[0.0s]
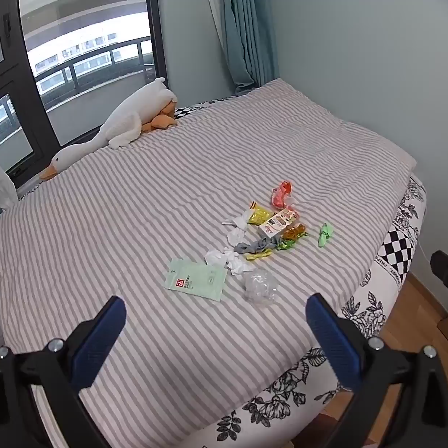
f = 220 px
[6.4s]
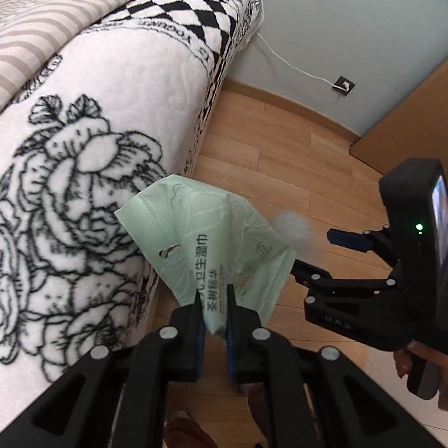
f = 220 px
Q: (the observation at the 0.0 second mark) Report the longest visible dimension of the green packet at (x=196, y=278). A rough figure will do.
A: 6 inches
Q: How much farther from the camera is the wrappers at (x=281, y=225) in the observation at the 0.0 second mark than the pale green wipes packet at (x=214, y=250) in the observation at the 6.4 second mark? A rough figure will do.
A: 19 inches
